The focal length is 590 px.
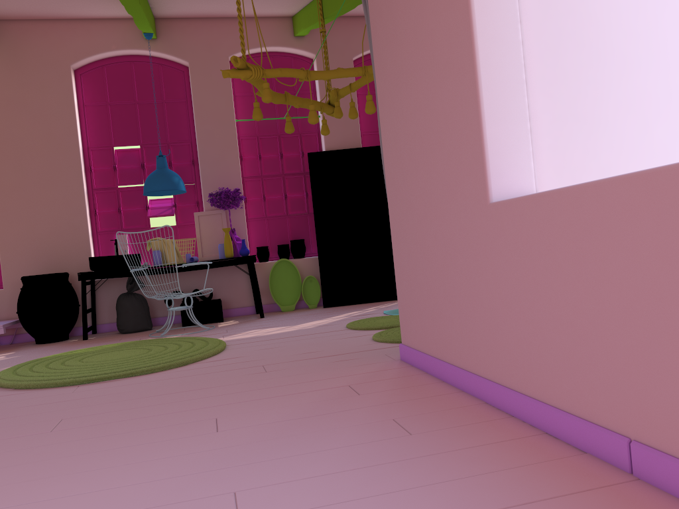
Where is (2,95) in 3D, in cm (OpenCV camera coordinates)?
(-429, -212, 750)

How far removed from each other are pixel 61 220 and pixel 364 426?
6.41 metres

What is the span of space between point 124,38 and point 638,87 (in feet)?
22.7

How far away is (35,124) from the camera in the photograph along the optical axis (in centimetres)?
759

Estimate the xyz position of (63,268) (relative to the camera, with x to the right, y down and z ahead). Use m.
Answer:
(-3.60, 0.10, 7.66)

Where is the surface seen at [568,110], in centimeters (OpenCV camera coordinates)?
(107, -71, 275)

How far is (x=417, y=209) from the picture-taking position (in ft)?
11.2

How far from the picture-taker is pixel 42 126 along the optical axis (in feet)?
24.9

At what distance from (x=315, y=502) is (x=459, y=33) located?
2070 mm

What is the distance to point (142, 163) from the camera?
26.5ft

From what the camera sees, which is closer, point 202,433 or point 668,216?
point 668,216

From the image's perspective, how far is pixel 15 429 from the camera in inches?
124

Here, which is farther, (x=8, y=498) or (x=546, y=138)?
(x=546, y=138)

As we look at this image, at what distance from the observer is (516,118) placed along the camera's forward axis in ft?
8.54

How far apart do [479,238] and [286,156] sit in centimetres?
617

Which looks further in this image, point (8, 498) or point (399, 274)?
point (399, 274)

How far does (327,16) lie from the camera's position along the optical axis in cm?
640

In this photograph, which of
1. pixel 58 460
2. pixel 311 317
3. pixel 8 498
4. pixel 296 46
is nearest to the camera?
pixel 8 498

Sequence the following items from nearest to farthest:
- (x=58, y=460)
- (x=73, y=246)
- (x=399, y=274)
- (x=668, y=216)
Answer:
(x=668, y=216)
(x=58, y=460)
(x=399, y=274)
(x=73, y=246)

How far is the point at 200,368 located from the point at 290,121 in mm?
2814

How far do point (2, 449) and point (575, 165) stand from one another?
9.95 feet

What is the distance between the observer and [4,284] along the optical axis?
7.50m

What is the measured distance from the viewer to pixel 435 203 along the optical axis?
3.15m
